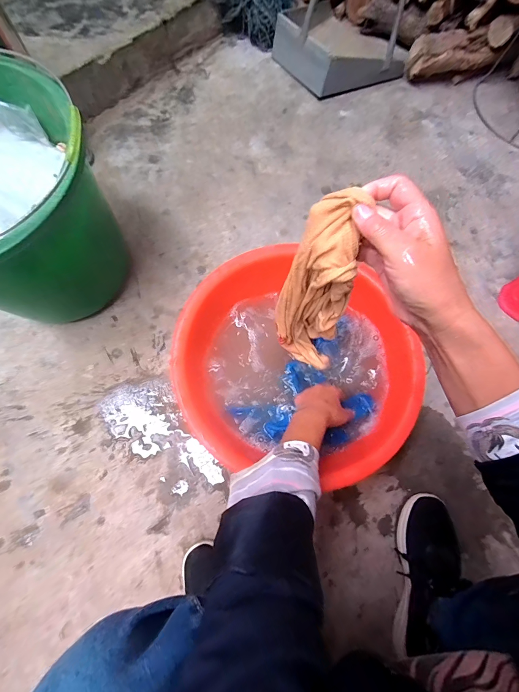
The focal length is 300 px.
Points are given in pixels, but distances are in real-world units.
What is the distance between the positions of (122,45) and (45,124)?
0.459 meters

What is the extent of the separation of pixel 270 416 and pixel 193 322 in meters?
0.215

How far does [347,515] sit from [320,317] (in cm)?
38.0

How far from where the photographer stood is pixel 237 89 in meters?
0.876

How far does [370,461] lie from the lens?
45.8 centimetres

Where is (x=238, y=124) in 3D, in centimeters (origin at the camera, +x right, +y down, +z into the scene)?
(-5.8, -60.8, 82.1)

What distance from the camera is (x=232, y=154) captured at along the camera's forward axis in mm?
792

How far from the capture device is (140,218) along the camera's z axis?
2.332ft

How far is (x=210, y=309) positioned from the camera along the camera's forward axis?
55.0 cm

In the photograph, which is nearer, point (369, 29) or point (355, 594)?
point (355, 594)

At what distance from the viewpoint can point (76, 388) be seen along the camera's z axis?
0.591 meters

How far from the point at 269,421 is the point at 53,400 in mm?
424

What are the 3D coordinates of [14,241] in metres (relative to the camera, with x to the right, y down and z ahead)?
(-0.294, -0.125, 0.359)

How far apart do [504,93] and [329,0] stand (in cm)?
63.0

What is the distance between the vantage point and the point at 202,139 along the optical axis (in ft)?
2.641

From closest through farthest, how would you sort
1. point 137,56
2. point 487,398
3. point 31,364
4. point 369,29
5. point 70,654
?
1. point 70,654
2. point 487,398
3. point 31,364
4. point 137,56
5. point 369,29

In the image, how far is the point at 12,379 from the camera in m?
0.599

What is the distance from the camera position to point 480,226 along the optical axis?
73.4cm

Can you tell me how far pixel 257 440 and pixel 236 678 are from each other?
14.57 inches

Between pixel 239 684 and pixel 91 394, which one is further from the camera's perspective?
pixel 91 394

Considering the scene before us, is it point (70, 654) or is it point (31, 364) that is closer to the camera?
point (70, 654)

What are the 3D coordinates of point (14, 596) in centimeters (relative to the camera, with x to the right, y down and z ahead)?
(-40.2, 41.2, 49.1)

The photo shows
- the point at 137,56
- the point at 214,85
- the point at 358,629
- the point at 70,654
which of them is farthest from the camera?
the point at 214,85
